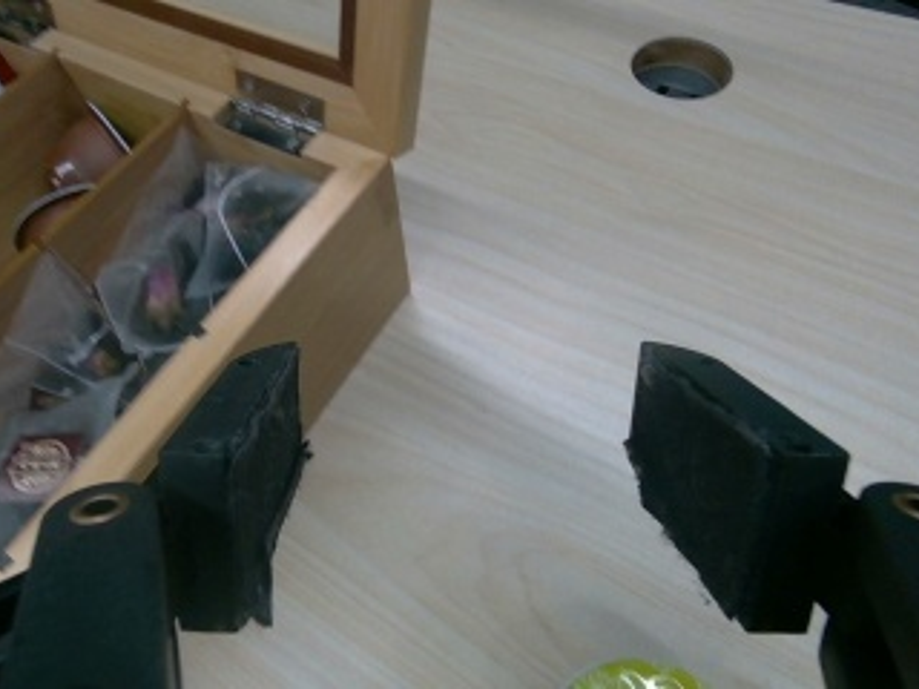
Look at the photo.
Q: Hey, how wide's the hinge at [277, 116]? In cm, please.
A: 1.9 cm.
